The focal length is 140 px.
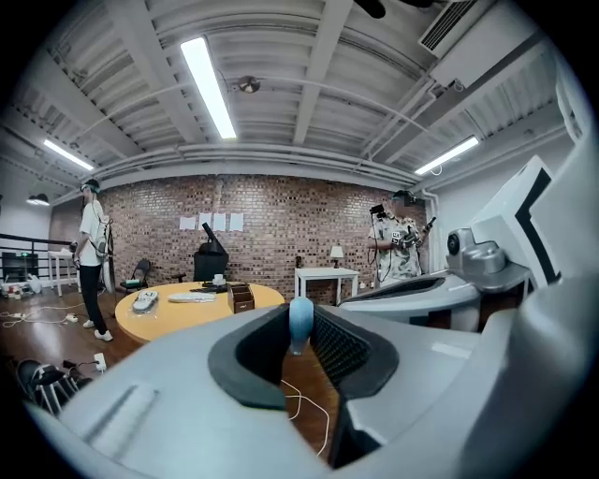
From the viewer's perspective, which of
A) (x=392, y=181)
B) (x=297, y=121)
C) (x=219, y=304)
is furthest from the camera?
(x=392, y=181)

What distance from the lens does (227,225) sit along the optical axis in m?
2.20

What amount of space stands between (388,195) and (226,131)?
130.49 inches

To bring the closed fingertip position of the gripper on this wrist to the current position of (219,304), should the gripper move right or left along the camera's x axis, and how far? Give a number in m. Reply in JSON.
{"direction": "left", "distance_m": 0.451}

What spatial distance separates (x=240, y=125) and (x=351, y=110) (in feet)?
5.71

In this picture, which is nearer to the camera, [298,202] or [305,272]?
[305,272]

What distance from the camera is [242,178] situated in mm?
2312

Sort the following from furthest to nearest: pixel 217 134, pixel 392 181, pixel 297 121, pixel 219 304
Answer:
1. pixel 392 181
2. pixel 217 134
3. pixel 297 121
4. pixel 219 304

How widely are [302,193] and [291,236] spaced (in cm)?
81.4

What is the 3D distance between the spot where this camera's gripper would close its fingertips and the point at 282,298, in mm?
825

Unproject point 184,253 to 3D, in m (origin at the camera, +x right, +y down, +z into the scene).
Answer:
(-1.961, 0.262, 2.018)

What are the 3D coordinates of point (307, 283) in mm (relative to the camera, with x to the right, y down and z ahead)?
(133, 770, 2329)

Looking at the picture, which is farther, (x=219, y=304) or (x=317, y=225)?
(x=317, y=225)

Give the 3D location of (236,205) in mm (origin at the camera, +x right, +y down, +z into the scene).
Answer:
(-1076, -554, 2252)

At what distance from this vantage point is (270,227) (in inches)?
91.56

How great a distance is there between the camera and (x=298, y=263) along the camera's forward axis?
7.469 feet

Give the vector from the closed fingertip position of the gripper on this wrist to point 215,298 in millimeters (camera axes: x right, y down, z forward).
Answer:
(-521, 322, 641)

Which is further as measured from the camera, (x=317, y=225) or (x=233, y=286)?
(x=317, y=225)

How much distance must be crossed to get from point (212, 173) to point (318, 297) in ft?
9.59

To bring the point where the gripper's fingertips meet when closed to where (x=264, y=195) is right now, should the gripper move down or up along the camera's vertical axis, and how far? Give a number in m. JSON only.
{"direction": "up", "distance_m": 0.799}

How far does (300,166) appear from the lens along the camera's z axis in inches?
99.38

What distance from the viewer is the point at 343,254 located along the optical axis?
2.51 m

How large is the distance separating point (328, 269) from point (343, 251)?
55.9 centimetres

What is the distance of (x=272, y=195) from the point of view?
2.38 metres

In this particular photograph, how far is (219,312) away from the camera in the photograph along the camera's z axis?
0.57 m

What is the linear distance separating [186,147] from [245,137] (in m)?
1.01

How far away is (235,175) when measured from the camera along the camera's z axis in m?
2.29
